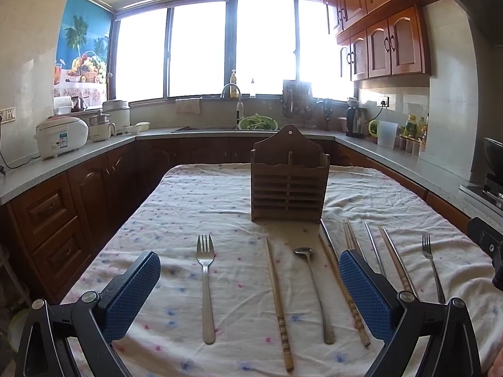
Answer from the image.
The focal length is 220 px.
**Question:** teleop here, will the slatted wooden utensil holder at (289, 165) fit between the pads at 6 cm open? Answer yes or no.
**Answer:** No.

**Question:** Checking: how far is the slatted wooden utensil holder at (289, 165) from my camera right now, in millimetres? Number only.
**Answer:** 380

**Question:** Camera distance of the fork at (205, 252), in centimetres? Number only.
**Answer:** 32.7

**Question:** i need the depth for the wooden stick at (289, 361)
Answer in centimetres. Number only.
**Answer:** 15.8

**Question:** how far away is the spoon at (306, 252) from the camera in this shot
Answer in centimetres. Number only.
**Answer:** 32.4

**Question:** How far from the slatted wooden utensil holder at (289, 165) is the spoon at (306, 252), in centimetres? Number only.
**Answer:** 15.4

